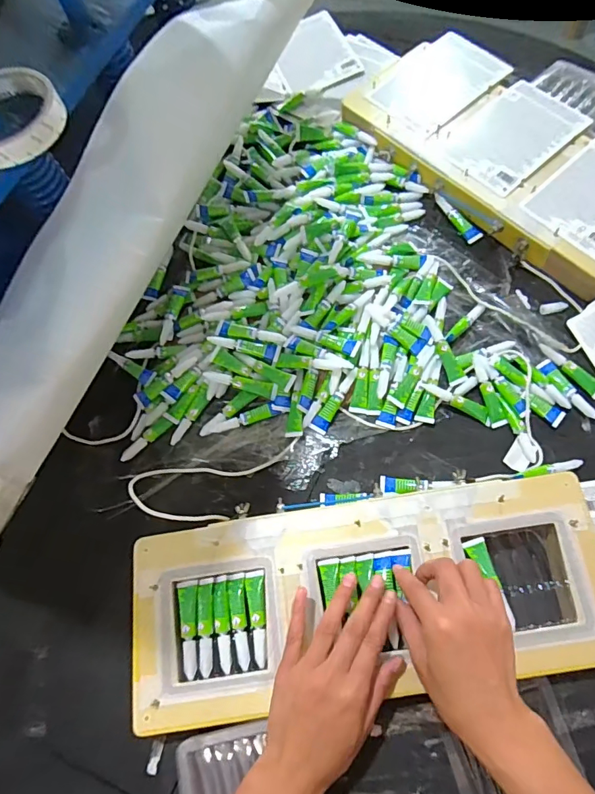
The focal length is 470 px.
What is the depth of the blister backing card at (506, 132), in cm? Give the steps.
Opposite edges: (462, 175), (554, 98)
Physical size ~ 15.0 cm
Size in pixels = sqrt((554 - 462)**2 + (175 - 98)**2) = 120 px
Distance from the camera = focal length * physical size / size in pixels = 470 * 15.0 / 120 = 58.8 cm
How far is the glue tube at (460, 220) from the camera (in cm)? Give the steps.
Opposite edges: (433, 196), (482, 238)
Physical size ~ 8.2 cm
Size in pixels = sqrt((482 - 433)**2 + (238 - 196)**2) = 65 px
Distance from the camera = focal length * physical size / size in pixels = 470 * 8.2 / 65 = 59.3 cm
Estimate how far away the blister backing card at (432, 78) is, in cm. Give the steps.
Opposite edges: (389, 118), (480, 47)
Physical size ~ 15.4 cm
Size in pixels = sqrt((480 - 389)**2 + (118 - 47)**2) = 115 px
Distance from the camera = focal length * physical size / size in pixels = 470 * 15.4 / 115 = 62.9 cm
